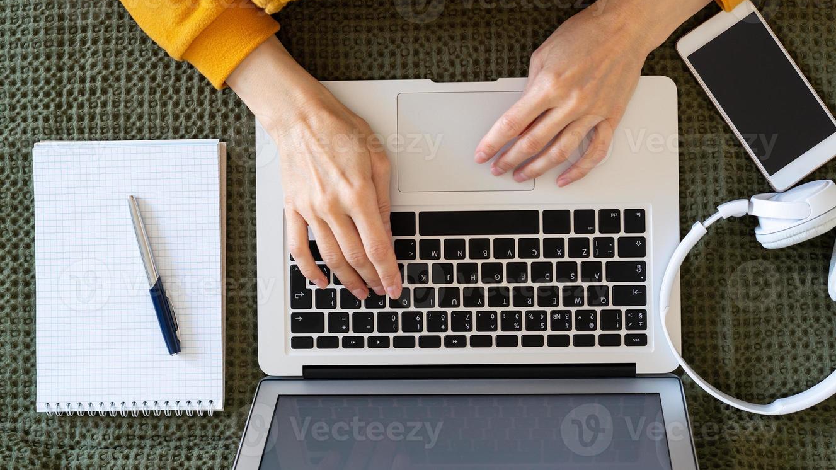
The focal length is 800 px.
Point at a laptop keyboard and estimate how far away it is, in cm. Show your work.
Position in the image: (491, 285)
Edges: (292, 307), (647, 266)
Size in the image = sqrt((647 - 292)**2 + (307 - 266)**2) = 357 px
Physical size ~ 27.2 cm
Distance from the camera = focal length * physical size / size in the image = 800 * 27.2 / 357 = 61.0 cm
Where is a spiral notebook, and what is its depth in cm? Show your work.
Position in the image: (114, 278)
Edges: (125, 414), (130, 142)
Size in the image = sqrt((130 - 125)**2 + (414 - 142)**2) = 272 px
Physical size ~ 21.5 cm
Distance from the camera = focal length * physical size / size in the image = 800 * 21.5 / 272 = 63.2 cm
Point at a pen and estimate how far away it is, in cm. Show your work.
Position in the image: (155, 283)
Edges: (128, 196), (175, 353)
Size in the image = sqrt((175 - 128)**2 + (353 - 196)**2) = 164 px
Physical size ~ 12.8 cm
Distance from the camera = focal length * physical size / size in the image = 800 * 12.8 / 164 = 62.4 cm
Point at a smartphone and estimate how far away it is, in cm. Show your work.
Position in the image: (761, 95)
Edges: (708, 21), (815, 167)
Size in the image = sqrt((815 - 708)**2 + (167 - 21)**2) = 181 px
Physical size ~ 14.2 cm
Distance from the camera = focal length * physical size / size in the image = 800 * 14.2 / 181 = 62.8 cm
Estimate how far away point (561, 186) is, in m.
0.605
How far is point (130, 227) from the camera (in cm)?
63.4
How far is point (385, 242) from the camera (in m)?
0.589
